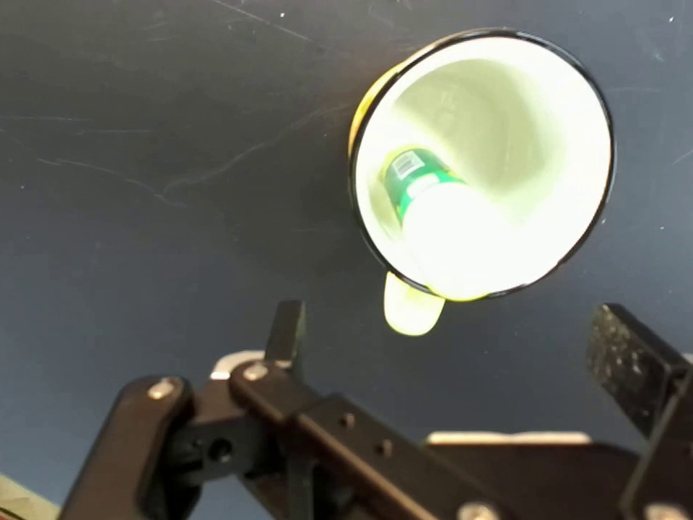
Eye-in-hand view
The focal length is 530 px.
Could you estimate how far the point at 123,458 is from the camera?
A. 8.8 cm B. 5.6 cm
A.
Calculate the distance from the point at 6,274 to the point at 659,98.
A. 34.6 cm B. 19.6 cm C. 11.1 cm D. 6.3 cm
A.
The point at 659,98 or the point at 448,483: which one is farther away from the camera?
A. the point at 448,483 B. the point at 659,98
B.
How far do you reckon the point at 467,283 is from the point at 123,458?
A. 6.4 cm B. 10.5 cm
B.
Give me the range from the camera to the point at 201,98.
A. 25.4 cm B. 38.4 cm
A.
